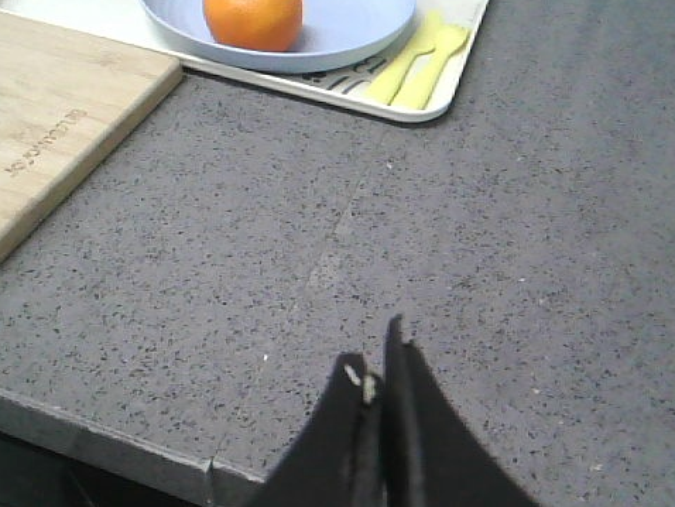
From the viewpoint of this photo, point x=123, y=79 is 48.3cm away.
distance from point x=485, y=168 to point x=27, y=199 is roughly 28.2cm
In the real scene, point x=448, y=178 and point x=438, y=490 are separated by 39.1cm, point to point.
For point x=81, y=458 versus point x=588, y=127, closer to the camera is point x=81, y=458.
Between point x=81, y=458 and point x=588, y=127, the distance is 39.7cm.
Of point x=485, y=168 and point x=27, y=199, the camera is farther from point x=485, y=168.
